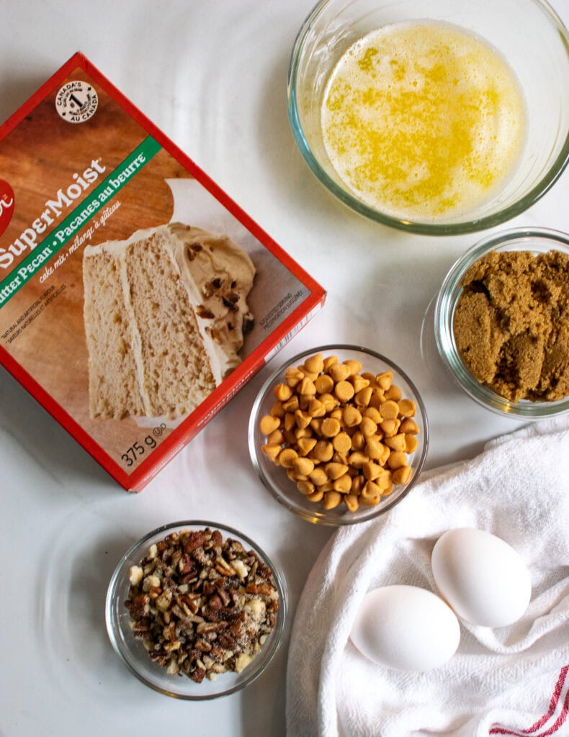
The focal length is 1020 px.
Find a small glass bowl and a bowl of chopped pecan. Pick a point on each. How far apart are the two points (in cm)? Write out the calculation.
Small glass bowl: pixel (279, 473), depth ≈ 53.8 cm
Bowl of chopped pecan: pixel (196, 609), depth ≈ 51.2 cm
Offset in the image plane ≈ 7.8 cm
Depth offset = 53.8 - 51.2 = 2.6 cm
Distance = √(offset in the image plane² + depth offset²) = √(7.8² + 2.6²) = 8.2 cm
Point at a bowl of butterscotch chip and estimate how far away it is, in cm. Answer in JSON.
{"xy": [338, 435], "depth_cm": 50.8}
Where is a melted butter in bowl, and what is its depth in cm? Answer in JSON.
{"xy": [423, 120], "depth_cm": 54.2}
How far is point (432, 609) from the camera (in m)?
0.509
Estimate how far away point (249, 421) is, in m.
0.535
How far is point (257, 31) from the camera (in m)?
0.557
